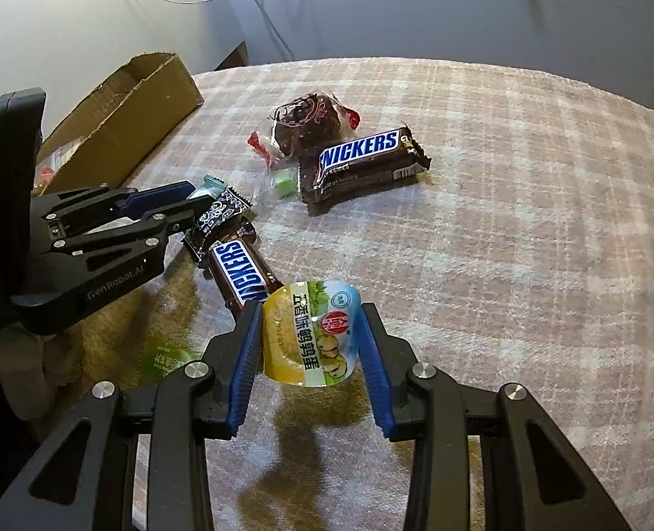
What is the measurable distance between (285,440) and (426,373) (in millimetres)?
85

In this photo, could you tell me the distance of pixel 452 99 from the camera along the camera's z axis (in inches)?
8.01

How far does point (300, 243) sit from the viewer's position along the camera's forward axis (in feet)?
0.586

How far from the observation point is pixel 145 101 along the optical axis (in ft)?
0.750

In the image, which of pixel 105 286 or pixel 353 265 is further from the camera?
pixel 353 265

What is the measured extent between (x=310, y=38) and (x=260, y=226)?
0.671m

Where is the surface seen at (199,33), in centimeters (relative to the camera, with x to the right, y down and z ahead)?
(-28.1, -51.3, 51.9)

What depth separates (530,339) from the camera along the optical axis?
0.124 meters

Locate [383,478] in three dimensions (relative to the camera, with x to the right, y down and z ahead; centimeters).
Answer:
(2.6, 9.3, 11.3)

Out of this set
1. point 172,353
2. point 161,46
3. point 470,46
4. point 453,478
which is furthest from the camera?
point 470,46

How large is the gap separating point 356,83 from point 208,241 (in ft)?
0.591

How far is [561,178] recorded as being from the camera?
0.154 metres

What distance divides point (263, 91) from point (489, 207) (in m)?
0.229

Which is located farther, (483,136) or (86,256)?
(483,136)

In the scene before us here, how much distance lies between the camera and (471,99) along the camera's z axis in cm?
20.0

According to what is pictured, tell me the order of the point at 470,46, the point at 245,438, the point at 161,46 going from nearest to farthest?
the point at 245,438 < the point at 161,46 < the point at 470,46

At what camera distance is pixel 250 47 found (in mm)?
677

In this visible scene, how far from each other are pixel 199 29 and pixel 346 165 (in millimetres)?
649

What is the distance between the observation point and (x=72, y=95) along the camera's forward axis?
0.324m

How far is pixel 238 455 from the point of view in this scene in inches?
5.08

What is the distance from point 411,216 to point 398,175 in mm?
27

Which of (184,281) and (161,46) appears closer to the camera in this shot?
(184,281)

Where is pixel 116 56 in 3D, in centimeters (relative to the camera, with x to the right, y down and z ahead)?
(-36.9, -35.9, 37.0)
